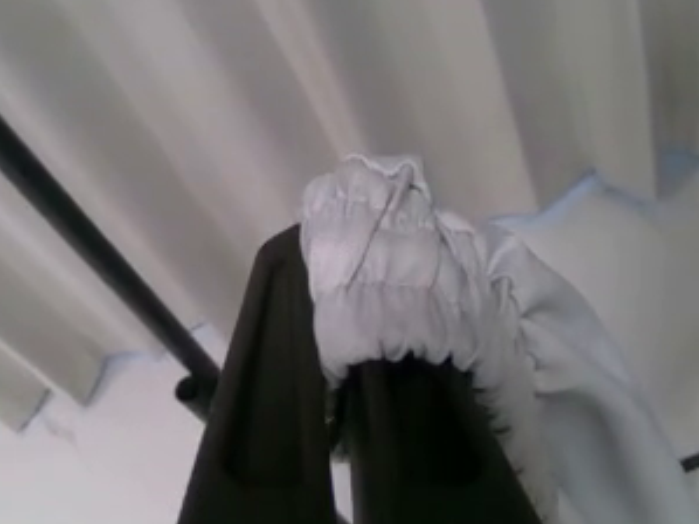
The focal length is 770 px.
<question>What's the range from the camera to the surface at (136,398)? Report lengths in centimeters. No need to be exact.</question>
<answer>About 160 centimeters from the camera.</answer>
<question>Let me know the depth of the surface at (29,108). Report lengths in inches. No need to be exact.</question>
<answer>I'd say 43 inches.</answer>
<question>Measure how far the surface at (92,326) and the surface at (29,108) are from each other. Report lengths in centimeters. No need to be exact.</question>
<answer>My estimate is 61 centimeters.</answer>
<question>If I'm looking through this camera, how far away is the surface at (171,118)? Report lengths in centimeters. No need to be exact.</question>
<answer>Looks like 124 centimeters.</answer>
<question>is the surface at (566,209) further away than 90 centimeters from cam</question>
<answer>yes</answer>
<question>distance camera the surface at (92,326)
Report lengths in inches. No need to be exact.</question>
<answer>Depth: 62 inches.</answer>
